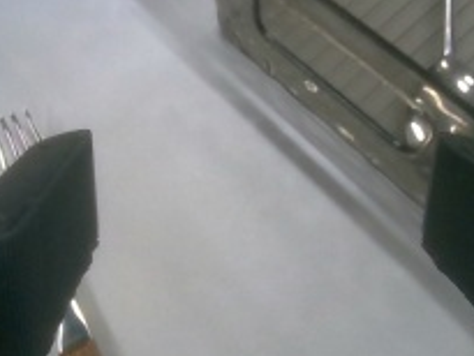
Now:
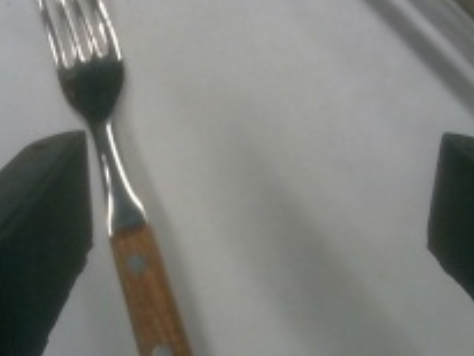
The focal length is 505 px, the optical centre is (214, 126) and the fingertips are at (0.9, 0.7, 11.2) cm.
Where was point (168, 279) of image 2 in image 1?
out of view
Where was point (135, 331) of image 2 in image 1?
out of view
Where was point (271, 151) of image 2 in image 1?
[194, 265]
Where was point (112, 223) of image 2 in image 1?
[62, 341]
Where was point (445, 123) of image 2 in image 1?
[333, 229]
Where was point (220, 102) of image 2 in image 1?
[151, 227]
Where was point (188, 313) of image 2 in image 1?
out of view
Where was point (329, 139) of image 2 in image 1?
[240, 251]
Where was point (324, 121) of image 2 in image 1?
[236, 236]
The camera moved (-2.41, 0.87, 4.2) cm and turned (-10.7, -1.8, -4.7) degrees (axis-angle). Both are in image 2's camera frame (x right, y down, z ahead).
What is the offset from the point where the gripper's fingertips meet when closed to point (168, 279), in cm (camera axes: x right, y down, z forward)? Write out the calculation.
Same point in image 1: out of view, so can't triangulate
Depth by eye ≈ 15.4 cm
Right of the camera = (x − centre x) × depth ÷ focal length = (168 − 214) × 15.4 ÷ 505 = -1.4 cm
Down from the camera = (y − centre y) × depth ÷ focal length = (279 − 126) × 15.4 ÷ 505 = 4.7 cm
Offset = (right, down, depth) − fingertips = (-1.4, 4.7, 15.4) − (0.9, 0.7, 11.2) = (-2.3, 4.0, 4.2) cm
Between the fingers? no
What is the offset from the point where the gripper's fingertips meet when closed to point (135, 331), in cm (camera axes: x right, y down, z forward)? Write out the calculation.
Same point in image 1: out of view, so can't triangulate
Depth by eye ≈ 14.8 cm
Right of the camera = (x − centre x) × depth ÷ focal length = (135 − 214) × 14.8 ÷ 505 = -2.3 cm
Down from the camera = (y − centre y) × depth ÷ focal length = (331 − 126) × 14.8 ÷ 505 = 6.0 cm
Offset = (right, down, depth) − fingertips = (-2.3, 6.0, 14.8) − (0.9, 0.7, 11.2) = (-3.2, 5.3, 3.6) cm
Between the fingers? no
